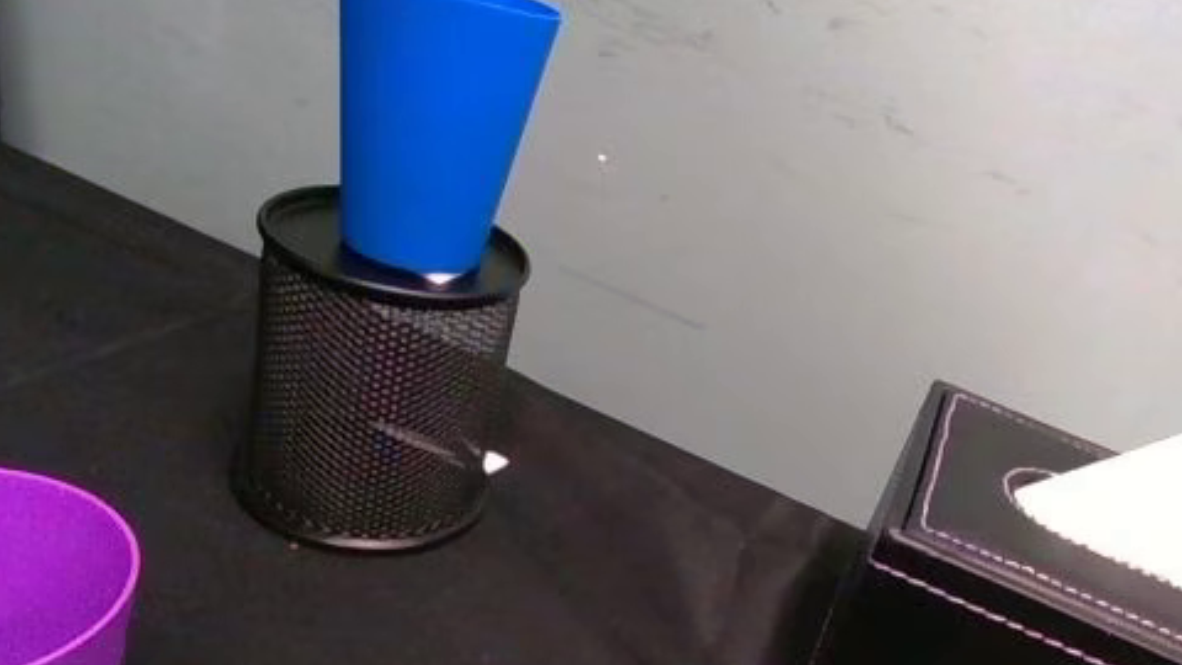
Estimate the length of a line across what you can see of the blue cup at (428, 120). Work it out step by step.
Actual size: about 5.0 cm
Edge pixels: (343, 92), (516, 150)
Apparent size = sqrt((516 - 343)^2 + (150 - 92)^2) = 182 px
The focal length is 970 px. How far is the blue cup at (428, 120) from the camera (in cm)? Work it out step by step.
Distance from the camera = focal length * actual size / apparent size = 970 * 5.0 / 182 = 26.6 cm
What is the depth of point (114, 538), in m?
0.19
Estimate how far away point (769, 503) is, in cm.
43.2
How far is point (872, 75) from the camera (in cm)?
60.0
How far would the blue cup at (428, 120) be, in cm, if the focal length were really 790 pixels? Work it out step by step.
Distance from the camera = focal length * actual size / apparent size = 790 * 5.0 / 182 = 21.7 cm
